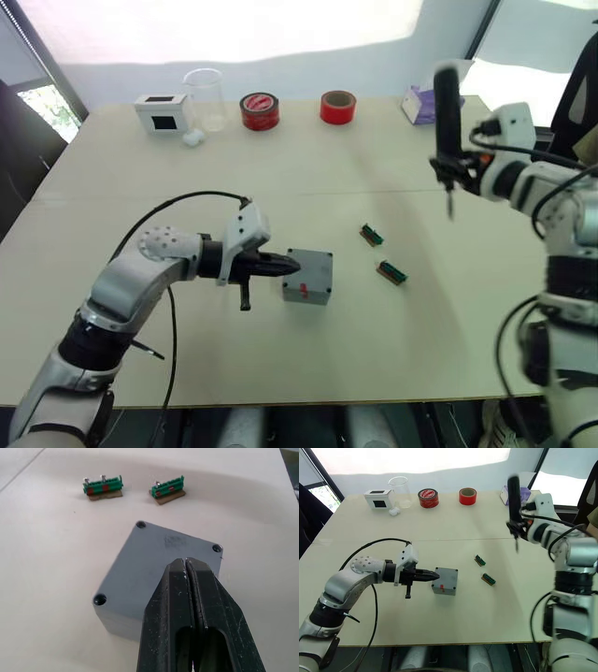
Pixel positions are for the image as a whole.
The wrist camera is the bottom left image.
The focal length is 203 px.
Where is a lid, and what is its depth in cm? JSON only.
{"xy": [155, 567], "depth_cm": 13.0}
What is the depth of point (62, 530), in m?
0.202
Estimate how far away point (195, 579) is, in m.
0.071
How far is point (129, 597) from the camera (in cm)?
11.6
